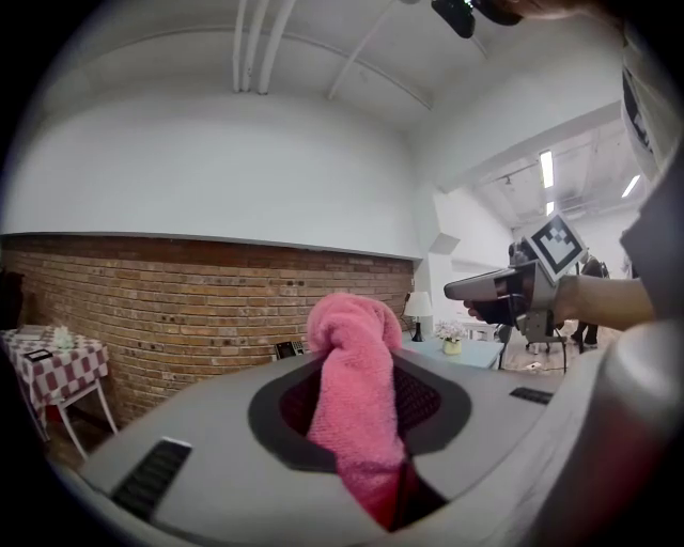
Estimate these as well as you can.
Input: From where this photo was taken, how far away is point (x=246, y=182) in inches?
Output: 31in.
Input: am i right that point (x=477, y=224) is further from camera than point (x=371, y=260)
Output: Yes.
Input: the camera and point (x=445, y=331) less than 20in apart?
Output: No.
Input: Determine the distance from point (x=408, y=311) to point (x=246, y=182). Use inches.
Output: 52in.
